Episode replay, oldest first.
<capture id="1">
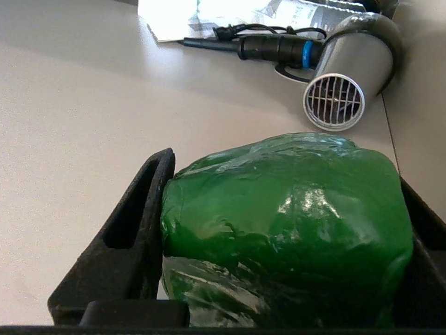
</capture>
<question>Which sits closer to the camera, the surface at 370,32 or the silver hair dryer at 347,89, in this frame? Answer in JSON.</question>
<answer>{"result": "silver hair dryer at 347,89"}</answer>
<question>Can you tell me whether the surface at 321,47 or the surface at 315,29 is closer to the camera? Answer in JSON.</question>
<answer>{"result": "surface at 321,47"}</answer>
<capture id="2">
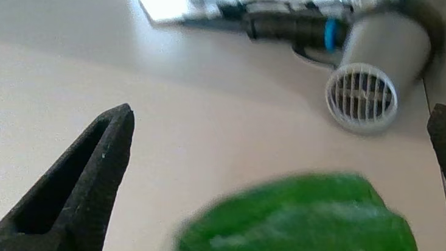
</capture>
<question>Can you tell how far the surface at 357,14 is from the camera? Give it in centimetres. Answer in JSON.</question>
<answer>{"result_cm": 34.2}</answer>
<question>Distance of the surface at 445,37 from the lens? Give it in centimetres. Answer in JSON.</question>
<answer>{"result_cm": 35.5}</answer>
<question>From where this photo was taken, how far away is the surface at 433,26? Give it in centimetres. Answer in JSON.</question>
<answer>{"result_cm": 33.5}</answer>
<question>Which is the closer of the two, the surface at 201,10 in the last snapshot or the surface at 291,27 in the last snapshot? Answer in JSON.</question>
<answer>{"result": "surface at 291,27 in the last snapshot"}</answer>
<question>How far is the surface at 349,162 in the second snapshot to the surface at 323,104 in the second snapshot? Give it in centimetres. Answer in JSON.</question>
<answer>{"result_cm": 7.7}</answer>
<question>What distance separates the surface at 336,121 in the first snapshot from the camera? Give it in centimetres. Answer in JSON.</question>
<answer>{"result_cm": 26.1}</answer>
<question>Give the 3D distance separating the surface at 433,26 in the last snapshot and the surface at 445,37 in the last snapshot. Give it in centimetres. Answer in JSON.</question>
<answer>{"result_cm": 3.2}</answer>
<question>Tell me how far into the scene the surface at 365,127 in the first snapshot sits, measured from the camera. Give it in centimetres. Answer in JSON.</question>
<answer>{"result_cm": 30.3}</answer>
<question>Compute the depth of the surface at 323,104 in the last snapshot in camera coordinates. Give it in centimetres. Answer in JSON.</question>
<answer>{"result_cm": 33.8}</answer>
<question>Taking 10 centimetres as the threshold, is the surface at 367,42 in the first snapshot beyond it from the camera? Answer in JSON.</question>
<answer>{"result": true}</answer>
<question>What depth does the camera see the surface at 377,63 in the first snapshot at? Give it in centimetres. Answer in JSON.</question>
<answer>{"result_cm": 27.4}</answer>
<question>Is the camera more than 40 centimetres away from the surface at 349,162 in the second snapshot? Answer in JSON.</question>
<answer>{"result": false}</answer>
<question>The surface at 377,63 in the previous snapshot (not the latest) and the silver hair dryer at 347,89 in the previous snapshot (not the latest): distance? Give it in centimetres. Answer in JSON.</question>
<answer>{"result_cm": 6.1}</answer>
